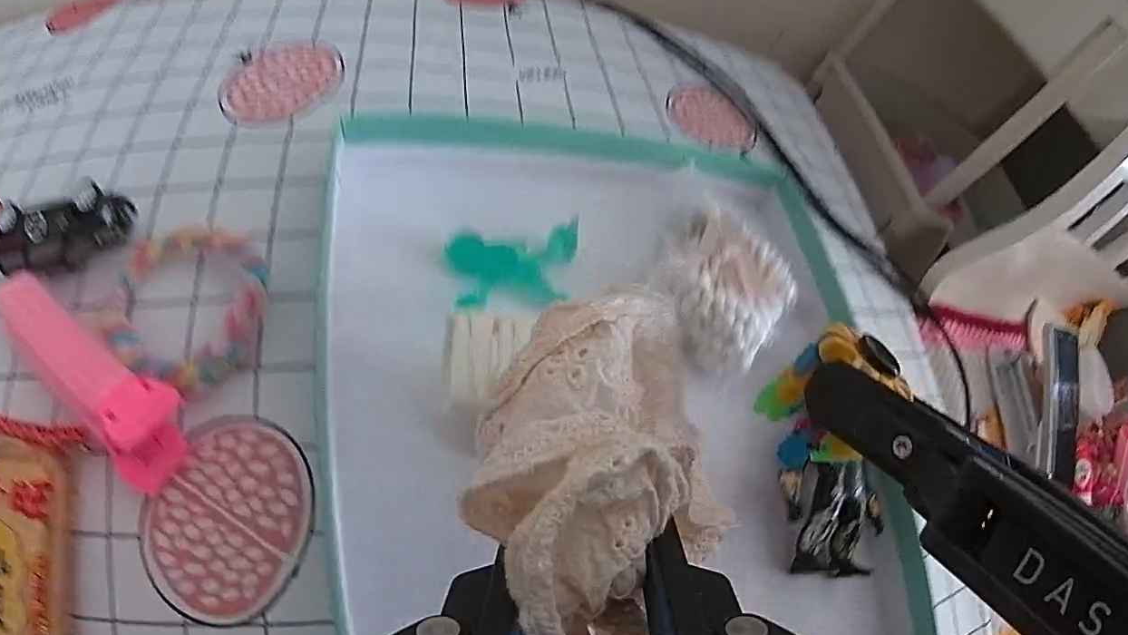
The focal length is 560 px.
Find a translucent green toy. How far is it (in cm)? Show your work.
Position in the image: (507, 266)
Edge pixels: (455, 273), (571, 260)
Size in pixels = sqrt((571 - 455)^2 + (273 - 260)^2) = 117 px
True size: about 4.8 cm
Depth = focal length * true size / size in pixels = 560 * 4.8 / 117 = 23.0 cm
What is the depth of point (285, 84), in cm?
22.4
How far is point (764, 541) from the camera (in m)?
0.216
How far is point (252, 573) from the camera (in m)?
0.150
